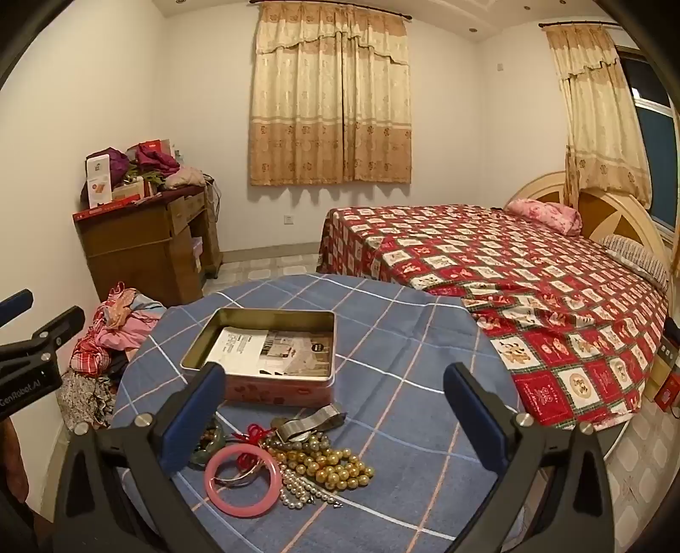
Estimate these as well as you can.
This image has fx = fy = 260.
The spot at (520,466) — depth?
4.2 cm.
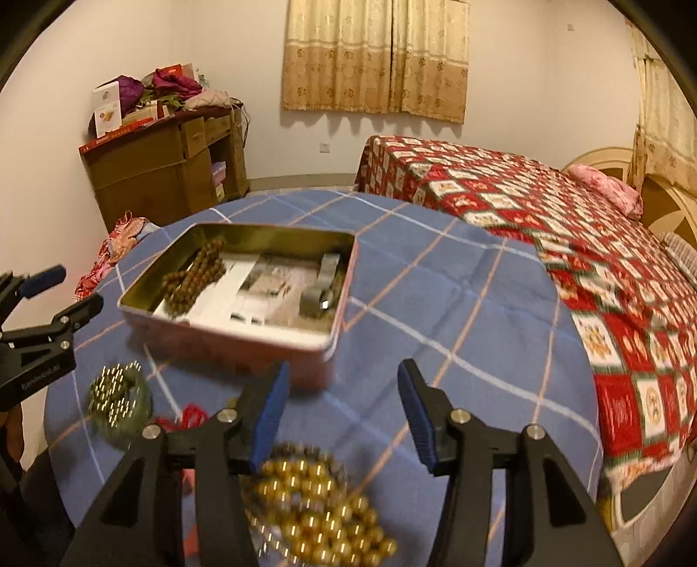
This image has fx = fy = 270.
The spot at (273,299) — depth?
25.1 cm.
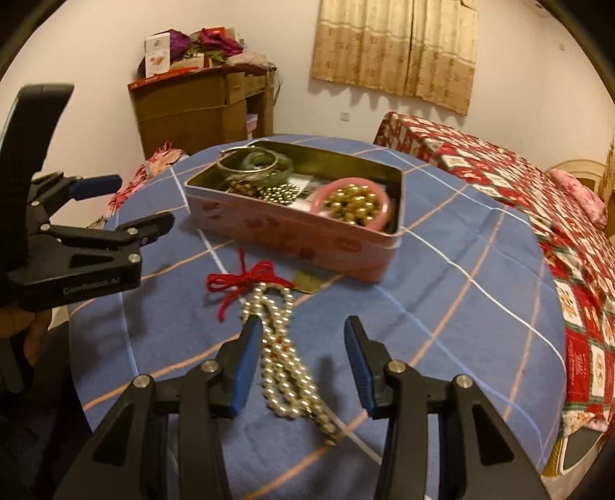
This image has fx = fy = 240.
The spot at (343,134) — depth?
202.0 cm.
